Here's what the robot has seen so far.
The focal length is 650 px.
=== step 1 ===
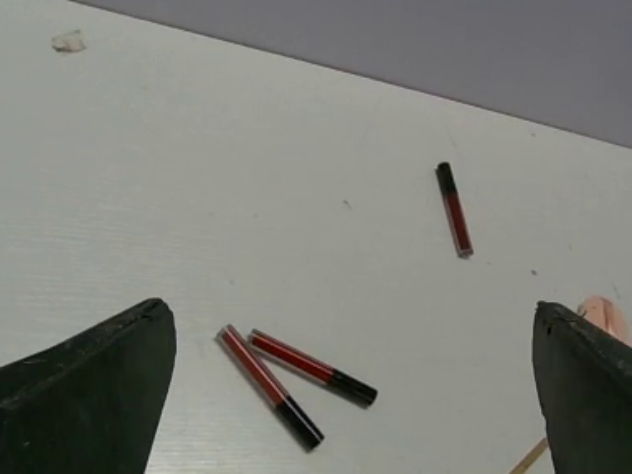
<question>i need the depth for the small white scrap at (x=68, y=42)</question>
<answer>From the look of it, the small white scrap at (x=68, y=42) is 55.4 centimeters from the camera.</answer>
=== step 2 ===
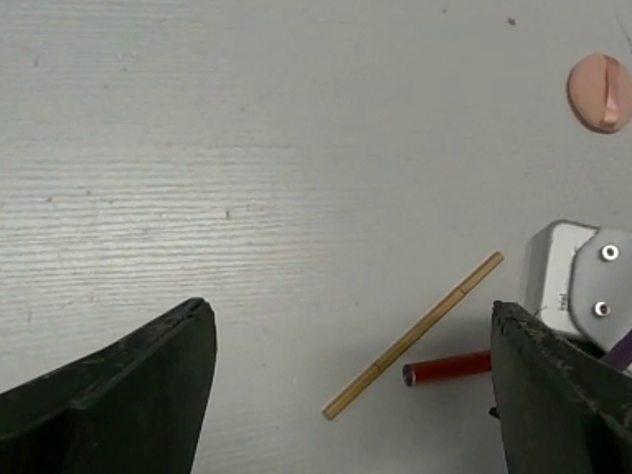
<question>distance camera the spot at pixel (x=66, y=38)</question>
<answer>The distance between the camera and the spot at pixel (x=66, y=38) comes out to 35.9 centimeters.</answer>
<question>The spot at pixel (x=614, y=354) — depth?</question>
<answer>The spot at pixel (x=614, y=354) is at a depth of 19.7 centimeters.</answer>
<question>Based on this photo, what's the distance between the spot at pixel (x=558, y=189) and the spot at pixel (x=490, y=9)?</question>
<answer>Measured point to point, the spot at pixel (x=558, y=189) and the spot at pixel (x=490, y=9) are 13.7 centimeters apart.</answer>
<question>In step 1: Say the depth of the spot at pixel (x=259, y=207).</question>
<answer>Relative to the camera, the spot at pixel (x=259, y=207) sits at a depth of 53.9 centimeters.</answer>
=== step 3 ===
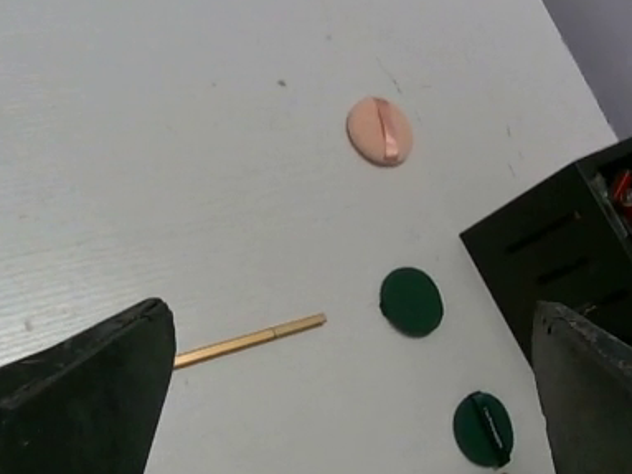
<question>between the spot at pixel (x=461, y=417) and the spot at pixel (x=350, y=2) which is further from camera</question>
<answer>Of the spot at pixel (x=461, y=417) and the spot at pixel (x=350, y=2), the camera is farther from the spot at pixel (x=350, y=2).</answer>
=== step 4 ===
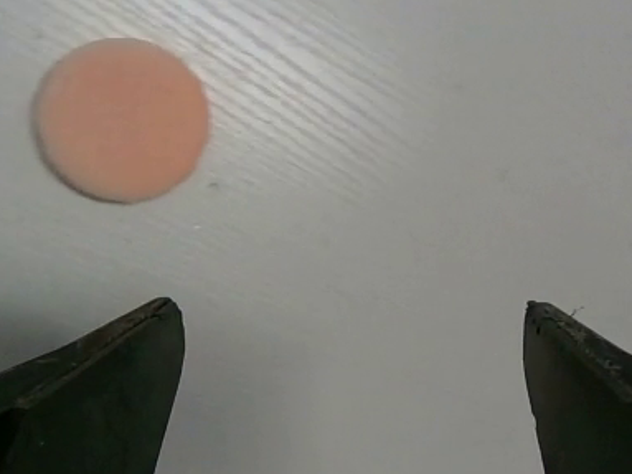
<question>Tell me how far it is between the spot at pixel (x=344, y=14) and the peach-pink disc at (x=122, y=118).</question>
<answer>The estimated distance from the peach-pink disc at (x=122, y=118) to the spot at pixel (x=344, y=14) is 10.2 centimeters.</answer>
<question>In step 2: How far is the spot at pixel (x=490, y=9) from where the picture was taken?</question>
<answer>The spot at pixel (x=490, y=9) is at a depth of 45.3 centimeters.</answer>
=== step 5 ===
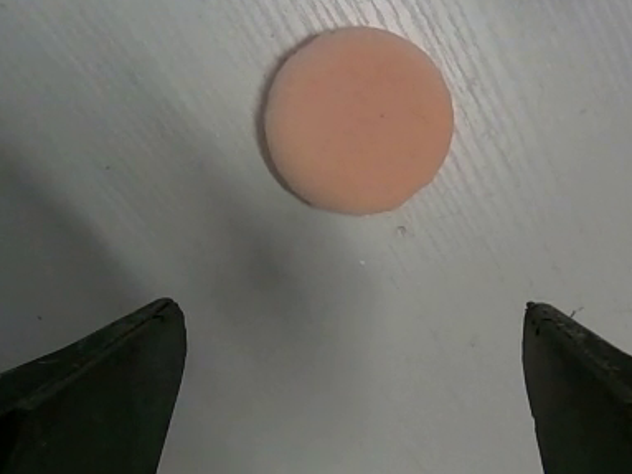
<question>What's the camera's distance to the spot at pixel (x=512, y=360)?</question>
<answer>The spot at pixel (x=512, y=360) has a depth from the camera of 24.7 centimeters.</answer>
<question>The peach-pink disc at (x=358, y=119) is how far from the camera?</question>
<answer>From the look of it, the peach-pink disc at (x=358, y=119) is 20.1 centimeters from the camera.</answer>
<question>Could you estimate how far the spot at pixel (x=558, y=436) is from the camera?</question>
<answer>From where the picture was taken, the spot at pixel (x=558, y=436) is about 11.4 centimeters away.</answer>
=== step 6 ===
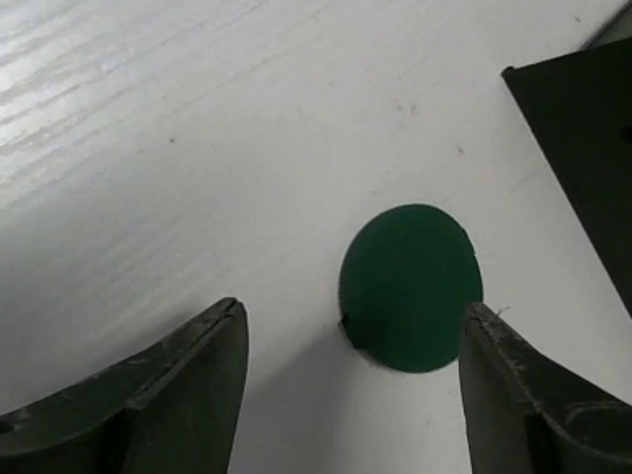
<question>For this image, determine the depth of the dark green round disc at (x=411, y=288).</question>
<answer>From the lens, the dark green round disc at (x=411, y=288) is about 20.1 centimeters away.</answer>
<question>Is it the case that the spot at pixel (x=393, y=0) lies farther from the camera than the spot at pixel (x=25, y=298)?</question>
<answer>yes</answer>
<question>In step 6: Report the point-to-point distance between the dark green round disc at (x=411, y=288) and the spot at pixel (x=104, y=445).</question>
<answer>In the real scene, the dark green round disc at (x=411, y=288) and the spot at pixel (x=104, y=445) are separated by 13.5 centimeters, point to point.</answer>
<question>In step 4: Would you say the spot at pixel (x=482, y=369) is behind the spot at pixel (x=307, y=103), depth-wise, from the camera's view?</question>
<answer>yes</answer>
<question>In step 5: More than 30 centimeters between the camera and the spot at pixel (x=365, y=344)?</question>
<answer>no</answer>
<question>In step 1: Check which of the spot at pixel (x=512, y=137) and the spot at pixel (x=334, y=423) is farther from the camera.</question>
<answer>Of the spot at pixel (x=512, y=137) and the spot at pixel (x=334, y=423), the one sitting further away is the spot at pixel (x=512, y=137).</answer>
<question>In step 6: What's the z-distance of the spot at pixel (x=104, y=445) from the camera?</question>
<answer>Along the camera's viewing axis, the spot at pixel (x=104, y=445) is 7.8 centimeters out.</answer>
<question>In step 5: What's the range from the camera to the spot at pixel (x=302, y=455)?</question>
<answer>The spot at pixel (x=302, y=455) has a depth from the camera of 24.1 centimeters.</answer>
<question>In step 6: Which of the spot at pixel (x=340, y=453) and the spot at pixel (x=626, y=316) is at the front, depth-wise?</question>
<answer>Of the spot at pixel (x=626, y=316) and the spot at pixel (x=340, y=453), the one nearer the lens is the spot at pixel (x=340, y=453).</answer>
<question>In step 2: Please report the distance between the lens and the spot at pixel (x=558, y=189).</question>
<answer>The spot at pixel (x=558, y=189) sits 44.2 centimeters from the camera.</answer>
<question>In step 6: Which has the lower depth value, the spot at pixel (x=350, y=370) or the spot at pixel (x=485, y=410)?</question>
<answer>In the comparison between the spot at pixel (x=350, y=370) and the spot at pixel (x=485, y=410), the closer to the camera is the spot at pixel (x=485, y=410).</answer>
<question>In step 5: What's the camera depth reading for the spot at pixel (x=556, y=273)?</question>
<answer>The spot at pixel (x=556, y=273) has a depth from the camera of 24.0 centimeters.</answer>
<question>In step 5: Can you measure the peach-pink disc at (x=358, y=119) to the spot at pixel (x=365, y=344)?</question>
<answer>The peach-pink disc at (x=358, y=119) and the spot at pixel (x=365, y=344) are 8.1 centimeters apart.</answer>
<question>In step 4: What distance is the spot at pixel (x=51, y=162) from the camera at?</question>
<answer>From where the picture was taken, the spot at pixel (x=51, y=162) is about 24.2 centimeters away.</answer>
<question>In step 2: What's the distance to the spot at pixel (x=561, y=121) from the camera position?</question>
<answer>Measured from the camera, the spot at pixel (x=561, y=121) is 45.4 centimeters away.</answer>
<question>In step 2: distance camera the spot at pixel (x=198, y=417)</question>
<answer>Along the camera's viewing axis, the spot at pixel (x=198, y=417) is 13.8 centimeters out.</answer>
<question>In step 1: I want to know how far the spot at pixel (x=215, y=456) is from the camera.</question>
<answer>The spot at pixel (x=215, y=456) appears at a camera distance of 42.0 centimeters.</answer>
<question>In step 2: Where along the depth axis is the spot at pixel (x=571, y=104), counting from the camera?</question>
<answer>From where the picture was taken, the spot at pixel (x=571, y=104) is about 45.9 centimeters away.</answer>
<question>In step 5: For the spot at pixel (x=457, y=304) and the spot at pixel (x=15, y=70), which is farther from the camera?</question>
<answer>Of the spot at pixel (x=457, y=304) and the spot at pixel (x=15, y=70), the more remote from the camera is the spot at pixel (x=457, y=304).</answer>
